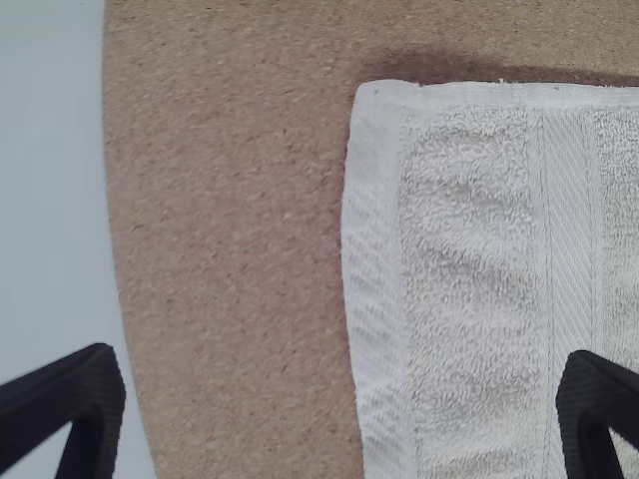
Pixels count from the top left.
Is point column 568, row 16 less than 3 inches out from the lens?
no
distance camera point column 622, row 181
approximately 6.8 inches
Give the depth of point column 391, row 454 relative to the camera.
approximately 7.2 inches
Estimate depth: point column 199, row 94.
approximately 7.0 inches
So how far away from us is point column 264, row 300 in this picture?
approximately 7.1 inches
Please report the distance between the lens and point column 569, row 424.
approximately 3.6 inches
